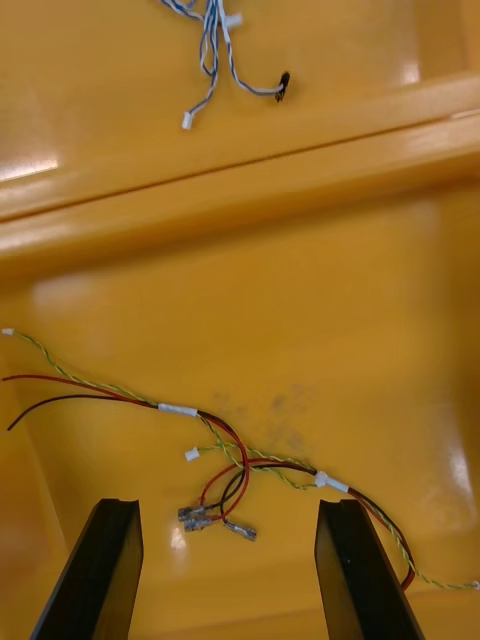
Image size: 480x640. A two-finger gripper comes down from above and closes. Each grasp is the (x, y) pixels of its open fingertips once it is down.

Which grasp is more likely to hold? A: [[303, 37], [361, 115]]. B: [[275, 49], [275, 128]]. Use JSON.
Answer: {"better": "B", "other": "misses"}

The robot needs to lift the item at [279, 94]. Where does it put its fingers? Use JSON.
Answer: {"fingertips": [[263, 45], [284, 135]]}

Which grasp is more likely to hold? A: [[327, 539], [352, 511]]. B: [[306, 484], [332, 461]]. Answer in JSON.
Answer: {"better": "B", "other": "misses"}

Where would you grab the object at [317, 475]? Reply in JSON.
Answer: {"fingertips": [[312, 492], [337, 462]]}

